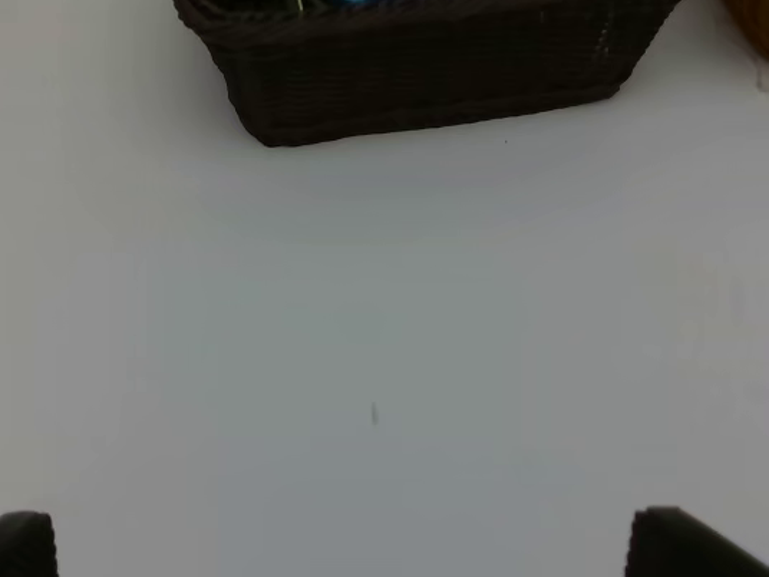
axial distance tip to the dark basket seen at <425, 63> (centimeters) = 40.5
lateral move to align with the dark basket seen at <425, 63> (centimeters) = right: 5.9
